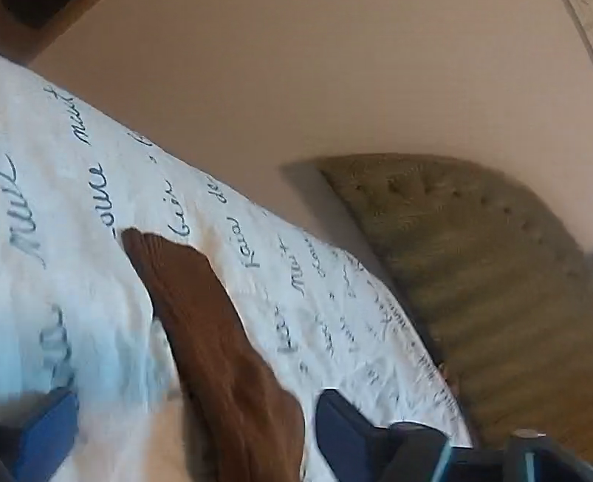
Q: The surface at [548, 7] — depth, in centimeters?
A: 71.3 cm
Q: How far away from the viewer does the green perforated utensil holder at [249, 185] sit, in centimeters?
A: not in frame
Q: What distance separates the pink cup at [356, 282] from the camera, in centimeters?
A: pink cup not found
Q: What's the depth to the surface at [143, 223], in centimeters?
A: 25.3 cm
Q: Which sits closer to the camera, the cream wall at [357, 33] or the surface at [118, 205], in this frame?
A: the surface at [118, 205]
